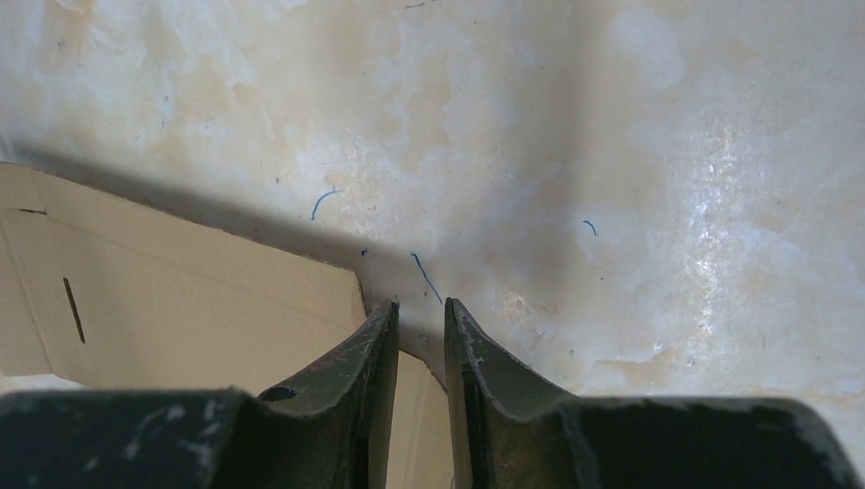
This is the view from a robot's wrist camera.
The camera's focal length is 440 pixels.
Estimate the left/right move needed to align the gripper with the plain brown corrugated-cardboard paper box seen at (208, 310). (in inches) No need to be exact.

4 in to the left.

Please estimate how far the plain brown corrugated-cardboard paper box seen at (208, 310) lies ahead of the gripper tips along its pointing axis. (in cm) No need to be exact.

Approximately 4 cm.

